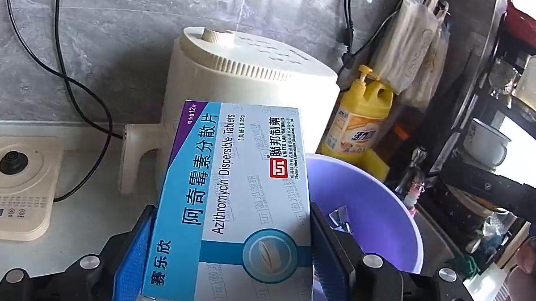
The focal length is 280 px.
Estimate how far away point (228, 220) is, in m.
0.104
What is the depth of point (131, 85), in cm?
45.5
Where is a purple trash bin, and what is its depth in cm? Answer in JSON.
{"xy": [385, 230], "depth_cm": 27.3}
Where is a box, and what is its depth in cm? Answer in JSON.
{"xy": [231, 248], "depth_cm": 9.7}
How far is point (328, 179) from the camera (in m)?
0.319
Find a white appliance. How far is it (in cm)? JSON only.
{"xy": [213, 65], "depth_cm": 25.7}
